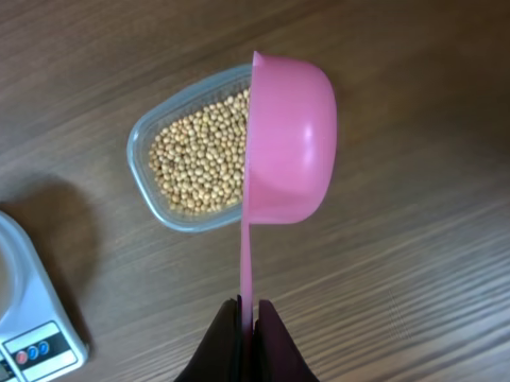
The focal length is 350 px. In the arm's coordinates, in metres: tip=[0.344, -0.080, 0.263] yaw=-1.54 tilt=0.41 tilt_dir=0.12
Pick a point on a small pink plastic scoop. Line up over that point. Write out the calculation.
Small pink plastic scoop: pixel (292, 106)
Where the gripper would land: (259, 219)
Offset right in the picture ≈ 0.014 m
Offset up in the picture ≈ 0.063 m
Picture right, in the arm's axes = (cos(yaw), sin(yaw)) = (cos(-1.54), sin(-1.54)) = (0.031, -1.000)
Picture up, in the arm's axes = (-sin(yaw), cos(yaw)) = (1.000, 0.031)
Move = offset right · picture right + offset up · picture up = 0.014 · (0.031, -1.000) + 0.063 · (1.000, 0.031) = (0.063, -0.012) m
New position = tip + move = (0.344, -0.080) + (0.063, -0.012) = (0.407, -0.092) m
Length of the move = √(0.063² + (-0.012)²) = 0.064 m
Lined up to begin with (within 0.02 m)? 0.064 ≥ 0.02, so no
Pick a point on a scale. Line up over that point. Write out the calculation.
Scale: pixel (33, 349)
Where the gripper would land: (259, 219)
Offset right in the picture ≈ -0.247 m
Offset up in the picture ≈ -0.143 m
Picture right, in the arm's axes = (cos(yaw), sin(yaw)) = (cos(-1.54), sin(-1.54)) = (0.031, -1.000)
Picture up, in the arm's axes = (-sin(yaw), cos(yaw)) = (1.000, 0.031)
Move = offset right · picture right + offset up · picture up = -0.247 · (0.031, -1.000) + (-0.143) · (1.000, 0.031) = (-0.151, 0.243) m
New position = tip + move = (0.344, -0.080) + (-0.151, 0.243) = (0.193, 0.163) m
Length of the move = √((-0.151)² + 0.243²) = 0.286 m
Lined up to begin with (within 0.02 m)? 0.286 ≥ 0.02, so no
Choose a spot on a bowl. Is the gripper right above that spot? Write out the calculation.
Bowl: pixel (224, 84)
Where the gripper would land: (259, 219)
Offset right in the picture ≈ -0.030 m
Offset up in the picture ≈ 0.125 m
Picture right, in the arm's axes = (cos(yaw), sin(yaw)) = (cos(-1.54), sin(-1.54)) = (0.031, -1.000)
Picture up, in the arm's axes = (-sin(yaw), cos(yaw)) = (1.000, 0.031)
Move = offset right · picture right + offset up · picture up = -0.030 · (0.031, -1.000) + 0.125 · (1.000, 0.031) = (0.124, 0.034) m
New position = tip + move = (0.344, -0.080) + (0.124, 0.034) = (0.468, -0.046) m
Length of the move = √(0.124² + 0.034²) = 0.129 m
Lined up (within 0.02 m)? 0.129 ≥ 0.02, so no
